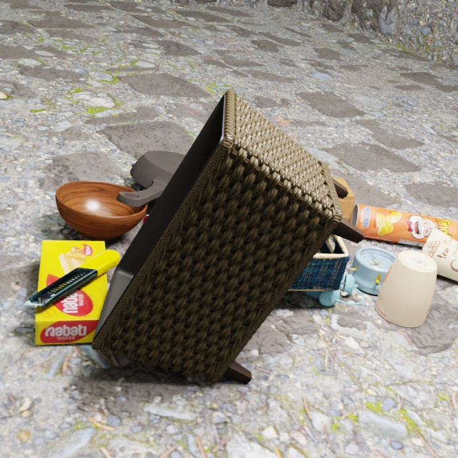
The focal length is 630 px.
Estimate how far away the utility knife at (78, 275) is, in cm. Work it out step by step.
Edge pixels: (30, 306), (118, 252)
Actual size across the line of sight ≈ 14.1 cm
Size in the image = √((118 − 30)² + (306 − 252)²) = 103 px
Distance from the camera = focal length × actual size ÷ size in the image = 630 × 14.1 ÷ 103 = 86.2 cm
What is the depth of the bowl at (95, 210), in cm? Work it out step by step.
Edge pixels: (55, 201), (146, 209)
Actual size across the line of sight ≈ 15.3 cm
Size in the image = √((146 − 55)² + (209 − 201)²) = 91 px
Distance from the camera = focal length × actual size ÷ size in the image = 630 × 15.3 ÷ 91 = 105.9 cm
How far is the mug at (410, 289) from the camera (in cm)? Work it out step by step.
Edge pixels: (421, 252), (395, 324)
Actual size across the line of sight ≈ 12.6 cm
Size in the image = √((421 − 395)² + (324 − 252)²) = 77 px
Distance from the camera = focal length × actual size ÷ size in the image = 630 × 12.6 ÷ 77 = 103.1 cm
